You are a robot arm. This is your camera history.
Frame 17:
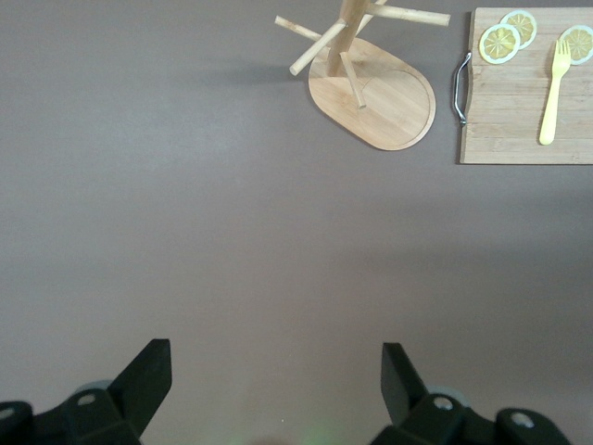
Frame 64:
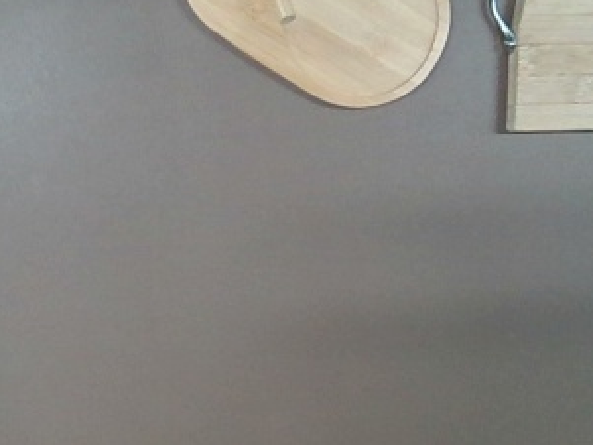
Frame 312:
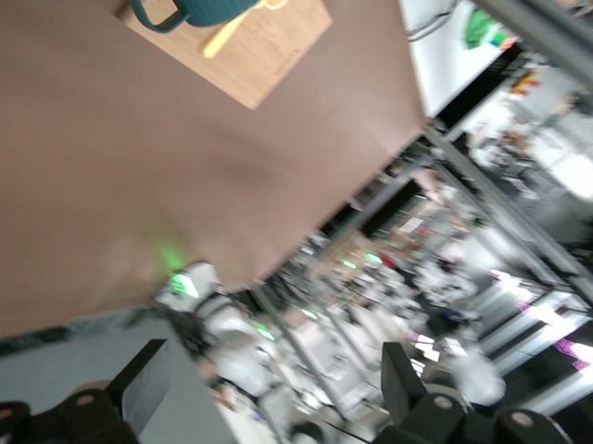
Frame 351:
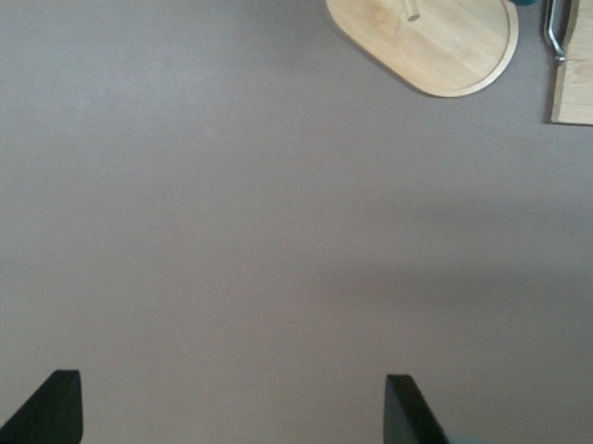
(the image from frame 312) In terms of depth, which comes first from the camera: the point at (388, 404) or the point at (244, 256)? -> The point at (388, 404).
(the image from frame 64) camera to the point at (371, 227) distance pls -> 24.9 inches.
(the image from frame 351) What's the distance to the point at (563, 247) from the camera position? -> 23.5 inches.
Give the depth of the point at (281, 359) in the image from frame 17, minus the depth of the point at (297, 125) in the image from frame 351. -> 3.7 inches.
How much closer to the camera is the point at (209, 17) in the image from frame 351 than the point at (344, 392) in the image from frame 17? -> 5.0 inches.
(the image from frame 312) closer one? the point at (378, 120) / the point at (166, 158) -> The point at (166, 158).
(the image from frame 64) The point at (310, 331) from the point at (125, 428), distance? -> 6.9 inches.
